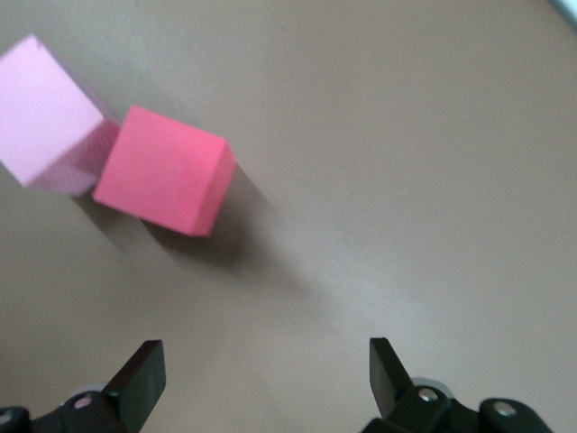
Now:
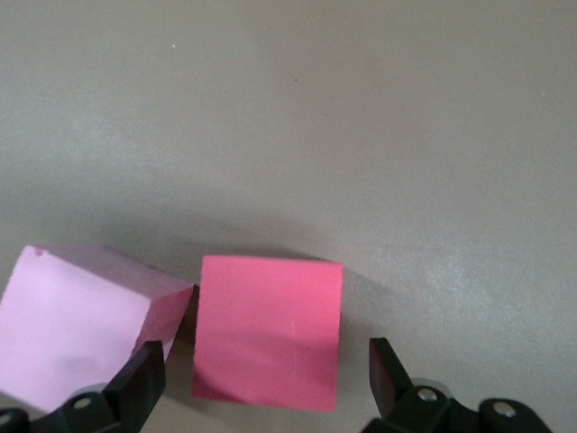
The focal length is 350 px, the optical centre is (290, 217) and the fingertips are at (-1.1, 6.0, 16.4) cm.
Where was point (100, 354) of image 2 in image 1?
[52, 130]
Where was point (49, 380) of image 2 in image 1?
[12, 137]
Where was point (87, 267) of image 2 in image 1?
[70, 74]
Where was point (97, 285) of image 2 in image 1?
[72, 88]
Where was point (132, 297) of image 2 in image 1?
[92, 108]
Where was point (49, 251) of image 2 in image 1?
[46, 48]
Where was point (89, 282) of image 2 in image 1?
[67, 83]
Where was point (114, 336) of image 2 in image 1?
[67, 123]
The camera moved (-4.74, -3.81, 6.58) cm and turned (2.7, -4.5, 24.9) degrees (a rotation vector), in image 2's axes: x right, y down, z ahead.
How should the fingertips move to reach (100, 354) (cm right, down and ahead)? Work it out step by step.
Match in image 1: (52, 130)
Lens distortion: small
Without the rotation = (52, 130) rotated by (-2.7, 4.5, -24.9) degrees = (80, 247)
Parallax in y = 247 - 354 = -107 px
Pixels from centre = 247 - 217 = 30 px
Depth = (focal length × move down - pixels from centre × move ahead) / parallax = (350 × (-3.81) - 30 × 6.58) / (-107) = (-1333.5 - 197.4) / (-107) = -1530.9 / (-107) = 14.3 cm
Right of the camera = (x - centre x) × depth / focal length = (100 - 290) × 14.3 / 350 = -7.8 cm
Down from the camera = (y - centre y) × depth / focal length = (354 - 217) × 14.3 / 350 = 5.6 cm
Offset = (right, down, depth) - fingertips = (-7.8, 5.6, 14.3) - (-1.1, 6.0, 16.4) = (-6.7, -0.4, -2.1) cm
Is that point where the fingertips would close? no
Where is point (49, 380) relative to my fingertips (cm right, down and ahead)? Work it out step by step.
Match in image 1: (12, 137)
Lens distortion: small
Without the rotation = (12, 137) rotated by (-2.7, 4.5, -24.9) degrees = (50, 269)
Parallax in y = 269 - 380 = -111 px
Pixels from centre = 269 - 217 = 52 px
Depth = (focal length × move down - pixels from centre × move ahead) / parallax = (350 × (-3.81) - 52 × 6.58) / (-111) = (-1333.5 - 342.16) / (-111) = -1675.66 / (-111) = 15.1 cm
Right of the camera ≈ -10.6 cm
Down from the camera ≈ 7.0 cm
Offset = (right, down, depth) - fingertips = (-10.6, 7.0, 15.1) - (-1.1, 6.0, 16.4) = (-9.5, 1.0, -1.3) cm
Is that point where the fingertips would close? no
